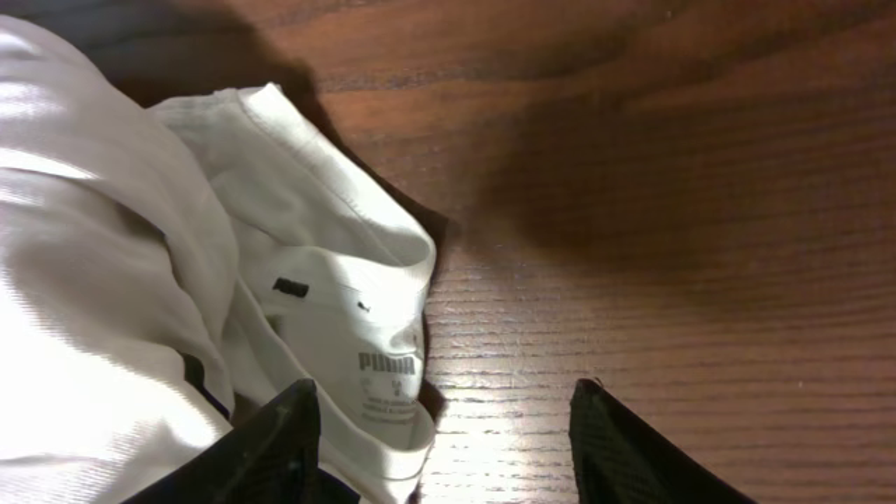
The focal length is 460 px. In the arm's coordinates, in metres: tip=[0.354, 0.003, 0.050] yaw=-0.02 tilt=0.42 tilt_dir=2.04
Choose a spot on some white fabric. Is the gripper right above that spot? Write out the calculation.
White fabric: pixel (163, 217)
Spot straight below the gripper: (482, 342)
Error right in the picture ≈ -0.086 m
Error up in the picture ≈ 0.041 m
Picture right, in the arm's axes = (cos(yaw), sin(yaw)) = (cos(-0.02), sin(-0.02)) = (1.000, -0.020)
Picture up, in the arm's axes = (-sin(yaw), cos(yaw)) = (0.020, 1.000)
Move = error right × picture right + error up × picture up = -0.086 × (1.000, -0.020) + 0.041 × (0.020, 1.000) = (-0.085, 0.043) m
Goal = tip + move = (0.354, 0.003) + (-0.085, 0.043) = (0.269, 0.046) m
Distance to move = √((-0.085)² + 0.043²) = 0.095 m
Lined up (within 0.02 m)? 0.095 ≥ 0.02, so no
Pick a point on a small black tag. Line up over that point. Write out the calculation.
Small black tag: pixel (290, 287)
Spot straight below the gripper: (482, 342)
Error right in the picture ≈ -0.065 m
Error up in the picture ≈ 0.018 m
Picture right, in the arm's axes = (cos(yaw), sin(yaw)) = (cos(-0.02), sin(-0.02)) = (1.000, -0.020)
Picture up, in the arm's axes = (-sin(yaw), cos(yaw)) = (0.020, 1.000)
Move = error right × picture right + error up × picture up = -0.065 × (1.000, -0.020) + 0.018 × (0.020, 1.000) = (-0.065, 0.019) m
Goal = tip + move = (0.354, 0.003) + (-0.065, 0.019) = (0.289, 0.022) m
Distance to move = √((-0.065)² + 0.019²) = 0.068 m
Lined up already (within 0.02 m)? 0.068 ≥ 0.02, so no
